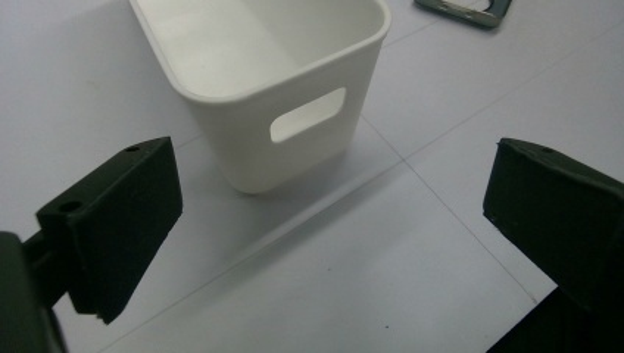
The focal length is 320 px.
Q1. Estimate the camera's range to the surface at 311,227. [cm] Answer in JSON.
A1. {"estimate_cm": 19.0}

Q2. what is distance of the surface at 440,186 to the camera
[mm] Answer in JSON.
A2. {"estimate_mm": 203}

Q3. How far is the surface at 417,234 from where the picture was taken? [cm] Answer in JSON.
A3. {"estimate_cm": 18.8}

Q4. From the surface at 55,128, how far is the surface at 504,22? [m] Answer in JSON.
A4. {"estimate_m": 0.371}

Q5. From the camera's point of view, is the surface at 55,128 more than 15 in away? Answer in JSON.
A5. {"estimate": false}

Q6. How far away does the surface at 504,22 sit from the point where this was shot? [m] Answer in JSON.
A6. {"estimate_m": 0.280}

